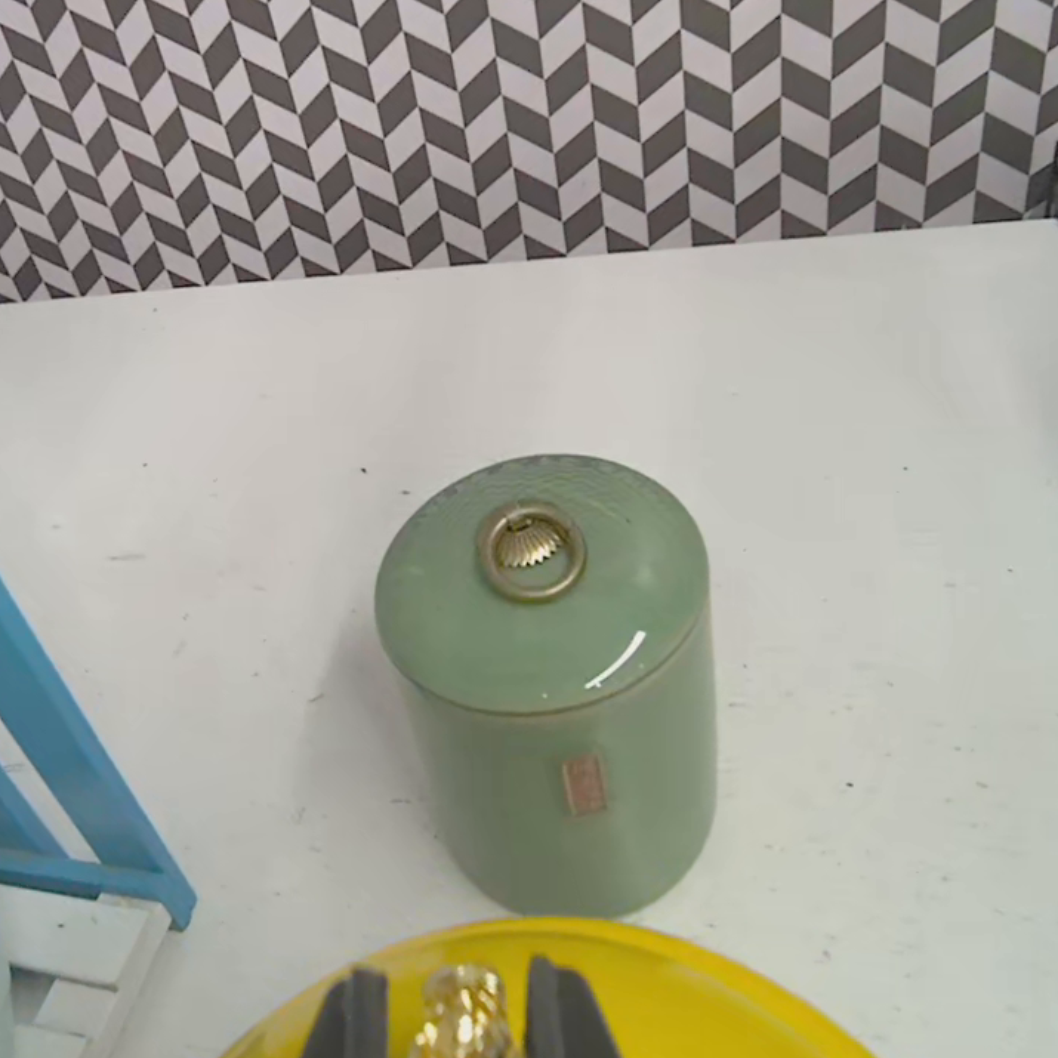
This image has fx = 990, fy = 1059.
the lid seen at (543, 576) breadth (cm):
7.5
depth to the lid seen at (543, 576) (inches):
8.7
